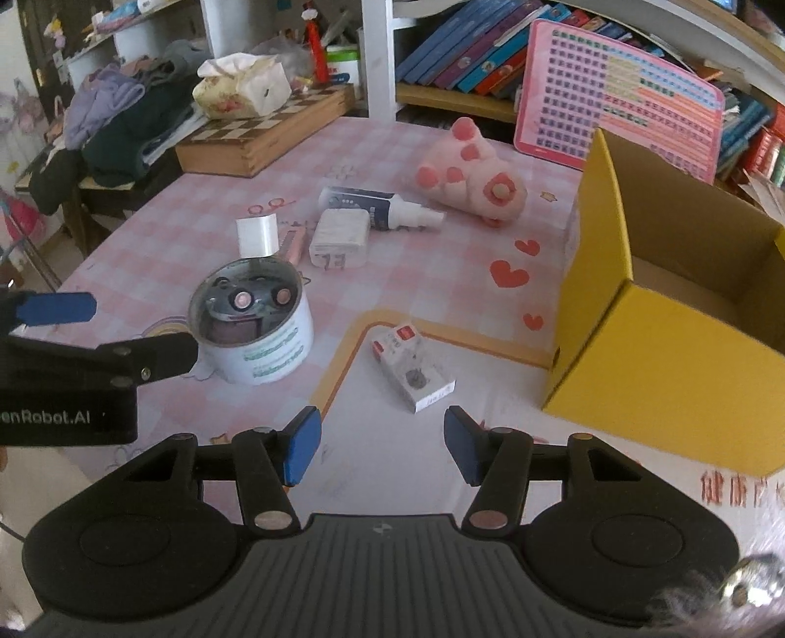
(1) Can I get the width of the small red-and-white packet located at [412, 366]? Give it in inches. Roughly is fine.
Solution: 1 inch.
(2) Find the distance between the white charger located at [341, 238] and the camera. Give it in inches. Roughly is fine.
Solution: 11 inches.
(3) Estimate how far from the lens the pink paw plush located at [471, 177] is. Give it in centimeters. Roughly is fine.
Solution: 30 centimeters.
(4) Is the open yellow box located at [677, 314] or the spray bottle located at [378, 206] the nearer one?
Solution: The open yellow box.
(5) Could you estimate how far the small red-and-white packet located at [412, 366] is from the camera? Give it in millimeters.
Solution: 225 millimeters.
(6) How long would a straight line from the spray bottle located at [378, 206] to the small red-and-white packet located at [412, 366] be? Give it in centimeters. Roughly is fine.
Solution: 16 centimeters.
